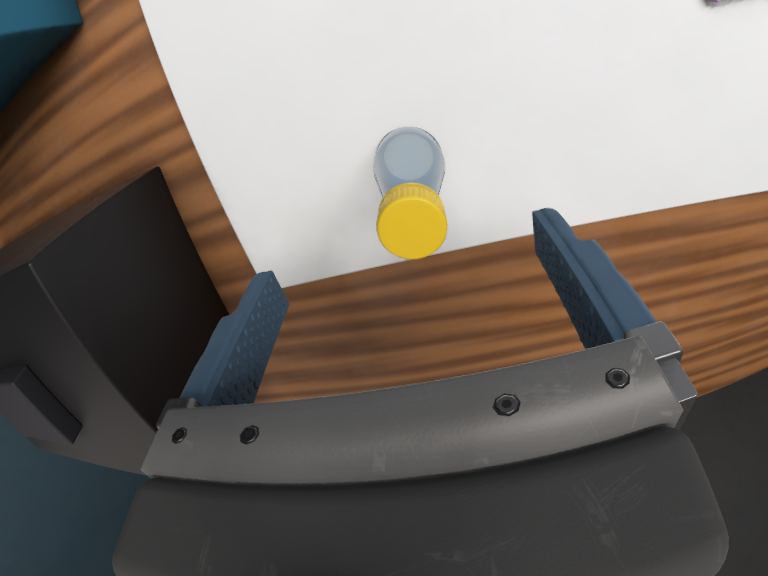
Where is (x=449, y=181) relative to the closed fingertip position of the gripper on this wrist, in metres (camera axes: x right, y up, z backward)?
(0.030, 0.048, -0.049)

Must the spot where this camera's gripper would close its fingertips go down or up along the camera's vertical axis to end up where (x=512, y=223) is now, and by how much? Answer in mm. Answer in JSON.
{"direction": "up", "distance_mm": 27}

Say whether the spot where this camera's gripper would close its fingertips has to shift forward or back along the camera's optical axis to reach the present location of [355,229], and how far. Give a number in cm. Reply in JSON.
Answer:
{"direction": "forward", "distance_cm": 7.0}

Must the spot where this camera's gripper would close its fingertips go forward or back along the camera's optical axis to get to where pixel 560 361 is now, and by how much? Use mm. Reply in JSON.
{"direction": "back", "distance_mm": 91}

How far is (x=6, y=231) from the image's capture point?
0.236m

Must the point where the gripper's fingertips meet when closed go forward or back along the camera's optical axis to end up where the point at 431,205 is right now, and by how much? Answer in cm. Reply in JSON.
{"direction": "back", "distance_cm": 3.7}

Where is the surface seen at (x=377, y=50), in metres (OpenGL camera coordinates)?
(-0.003, 0.119, -0.163)

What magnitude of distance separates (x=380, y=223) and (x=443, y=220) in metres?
0.021

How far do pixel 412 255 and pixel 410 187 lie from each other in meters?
0.023

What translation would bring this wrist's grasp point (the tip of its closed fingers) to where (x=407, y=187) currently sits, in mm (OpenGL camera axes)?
(1, 22, 30)

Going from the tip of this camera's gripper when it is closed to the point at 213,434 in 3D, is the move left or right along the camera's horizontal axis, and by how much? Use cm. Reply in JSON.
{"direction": "left", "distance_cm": 4.4}

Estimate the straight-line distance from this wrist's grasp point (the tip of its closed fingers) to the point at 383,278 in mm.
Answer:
97

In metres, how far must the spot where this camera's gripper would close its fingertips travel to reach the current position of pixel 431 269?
0.094

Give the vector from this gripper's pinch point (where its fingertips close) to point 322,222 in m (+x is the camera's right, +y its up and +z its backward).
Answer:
(-0.044, 0.028, -0.068)

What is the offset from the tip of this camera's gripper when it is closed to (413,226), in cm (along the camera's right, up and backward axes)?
(0.2, 0.9, 3.2)

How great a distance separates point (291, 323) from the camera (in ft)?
0.913

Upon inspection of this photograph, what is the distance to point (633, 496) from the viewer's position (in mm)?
38

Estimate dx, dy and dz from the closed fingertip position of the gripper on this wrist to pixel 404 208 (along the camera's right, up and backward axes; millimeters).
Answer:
(-1, 14, 36)

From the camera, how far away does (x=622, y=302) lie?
84mm

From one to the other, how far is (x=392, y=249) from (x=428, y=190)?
2.4 centimetres
